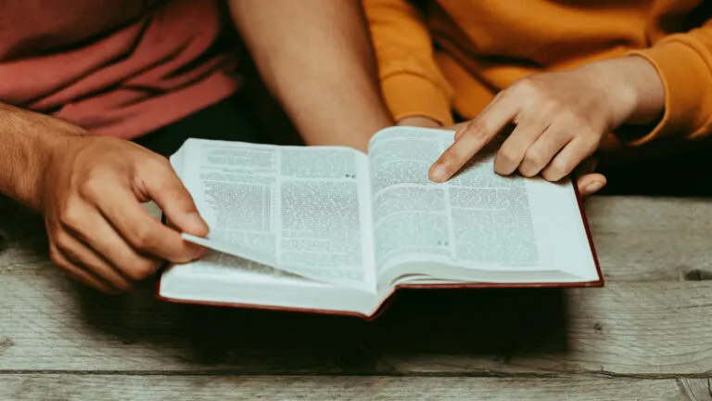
(1) what is distance of the open book to the camera
A: 46.3 in B: 112.2 in C: 29.7 in D: 72.1 in
Solution: C
(2) Looking at this photo, what's the depth of the red book cover?
A: 16.1 in B: 27.9 in
Solution: B
(3) What's the physical length of the open book?
A: 21.1 in B: 10.5 in
Solution: B
(4) Determine the length of the red book cover.
A: 5.8 in B: 11.0 in
Solution: B
